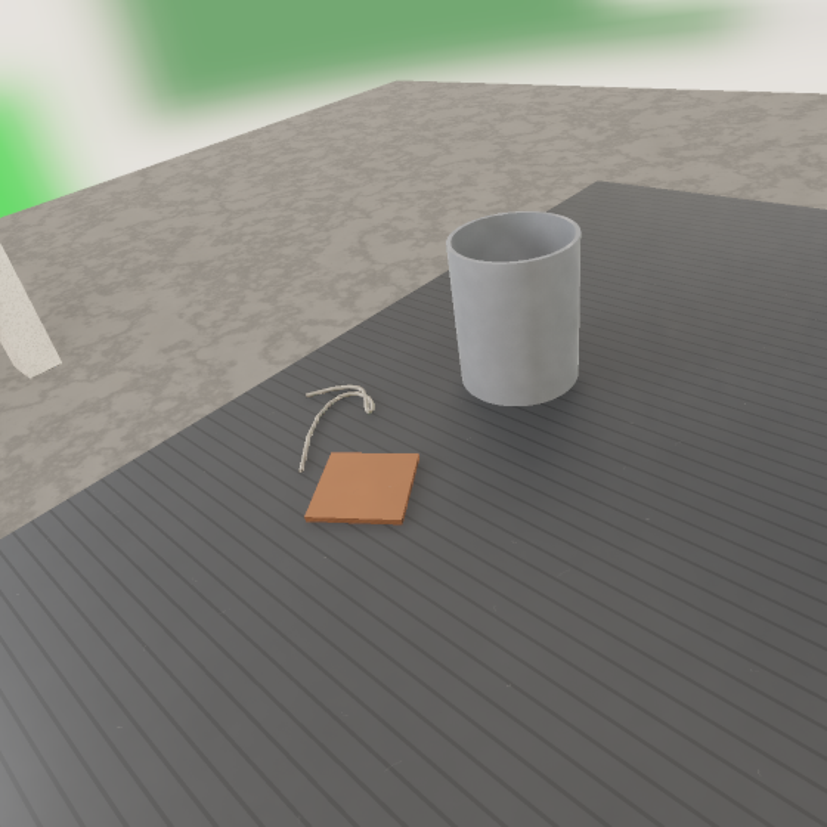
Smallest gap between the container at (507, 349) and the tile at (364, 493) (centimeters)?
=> 9.3cm
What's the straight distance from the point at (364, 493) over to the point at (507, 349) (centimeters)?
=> 17.1cm
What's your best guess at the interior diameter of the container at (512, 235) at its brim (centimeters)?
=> 10.4cm
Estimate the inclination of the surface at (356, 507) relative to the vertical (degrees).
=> 90°
